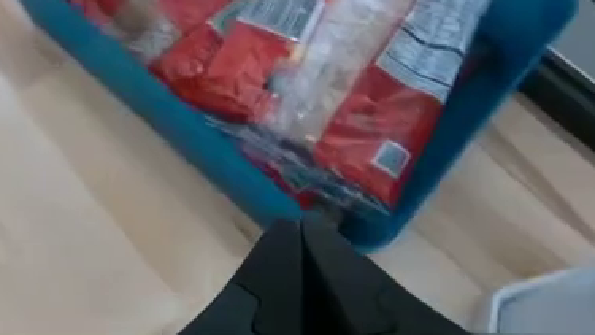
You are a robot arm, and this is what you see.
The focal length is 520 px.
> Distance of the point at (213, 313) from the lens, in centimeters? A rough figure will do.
6 centimeters or so.
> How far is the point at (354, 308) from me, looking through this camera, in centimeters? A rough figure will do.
Roughly 7 centimeters.
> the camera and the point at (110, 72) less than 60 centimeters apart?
Yes.
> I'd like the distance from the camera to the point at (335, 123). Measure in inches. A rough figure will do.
Roughly 9 inches.
